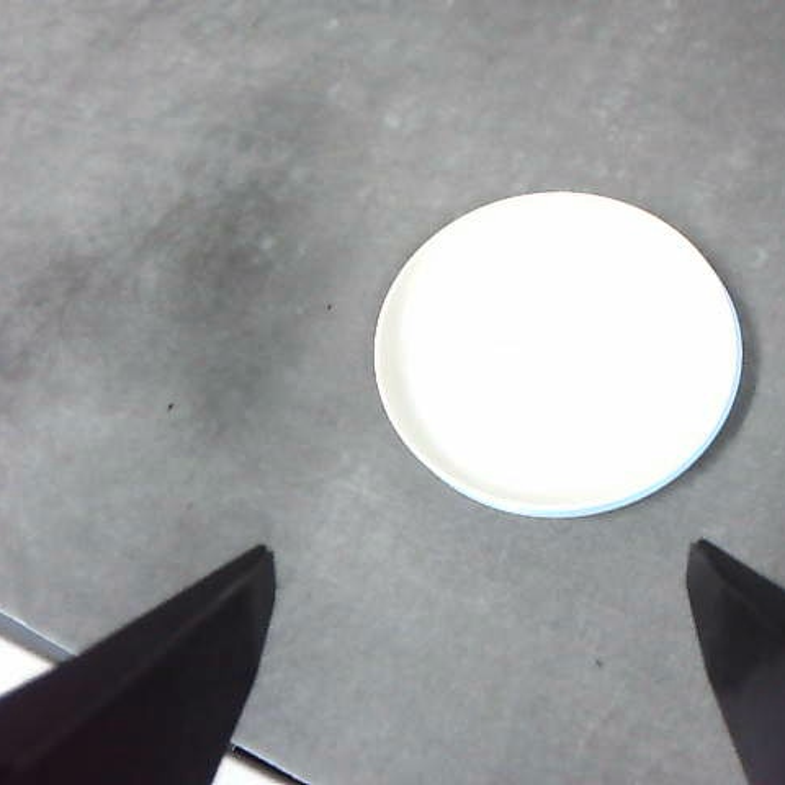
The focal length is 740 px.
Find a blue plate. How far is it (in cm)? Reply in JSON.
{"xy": [731, 393], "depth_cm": 39.4}
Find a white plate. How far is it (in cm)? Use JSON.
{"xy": [558, 352], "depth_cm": 44.5}
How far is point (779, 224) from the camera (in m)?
0.459
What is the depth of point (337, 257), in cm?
51.1
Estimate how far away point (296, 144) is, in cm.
57.1
